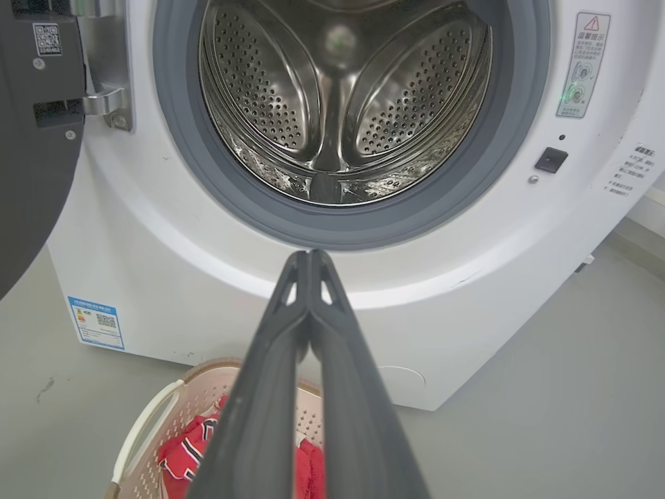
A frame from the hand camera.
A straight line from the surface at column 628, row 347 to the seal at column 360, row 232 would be 97 centimeters long.
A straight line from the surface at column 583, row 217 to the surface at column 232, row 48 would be 63 centimeters long.
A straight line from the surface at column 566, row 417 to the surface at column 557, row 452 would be 9 centimeters long.
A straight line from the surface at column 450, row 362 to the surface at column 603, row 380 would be 57 centimeters long.
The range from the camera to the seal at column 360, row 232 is 39 centimeters.
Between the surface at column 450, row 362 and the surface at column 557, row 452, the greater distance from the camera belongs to the surface at column 557, row 452.
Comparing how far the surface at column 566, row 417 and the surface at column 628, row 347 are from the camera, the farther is the surface at column 628, row 347.
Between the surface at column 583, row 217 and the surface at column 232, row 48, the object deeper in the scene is the surface at column 232, row 48.
